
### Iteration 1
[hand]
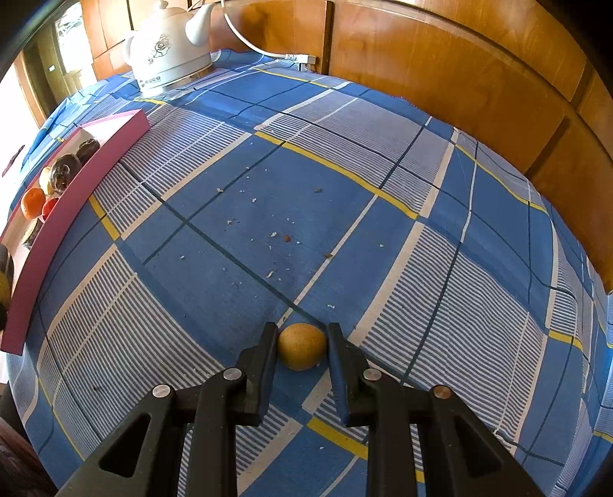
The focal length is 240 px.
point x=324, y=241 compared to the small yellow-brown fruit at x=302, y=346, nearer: the small yellow-brown fruit at x=302, y=346

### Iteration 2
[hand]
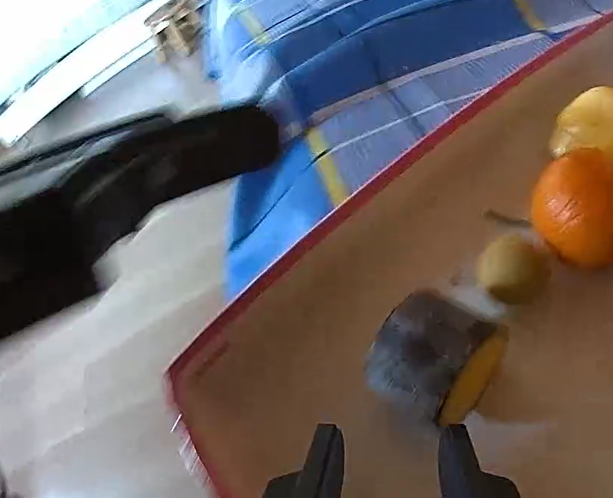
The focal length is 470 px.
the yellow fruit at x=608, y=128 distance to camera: 0.143 meters
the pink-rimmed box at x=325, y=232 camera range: 0.166 meters
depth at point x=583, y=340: 0.129 meters
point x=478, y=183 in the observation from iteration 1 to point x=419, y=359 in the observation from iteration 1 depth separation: 0.071 meters
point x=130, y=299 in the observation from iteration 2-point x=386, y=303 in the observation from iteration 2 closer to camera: point x=386, y=303 in the observation from iteration 2
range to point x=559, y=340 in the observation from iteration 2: 0.132 meters
